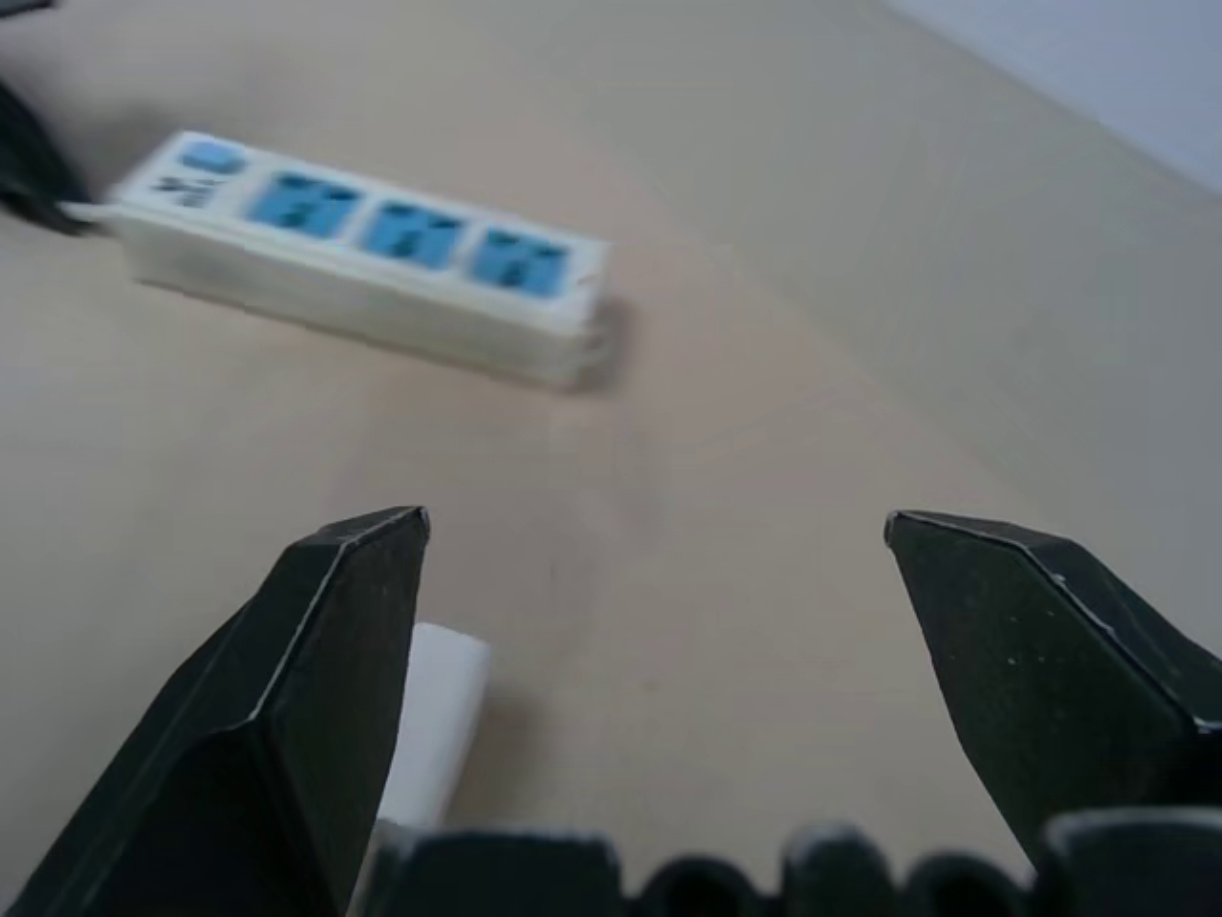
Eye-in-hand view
the power strip at (333, 249) how wide
Use centimetres. 5.8 centimeters.
The length of the power strip at (333, 249) is what? Use centimetres. 16.5 centimeters.
How far from the camera would you say the blue switch at (218, 157) is? Use centimetres. 26.4 centimeters.
Guess how far the power strip at (333, 249) is from the lens. Use centimetres. 25.1 centimeters.
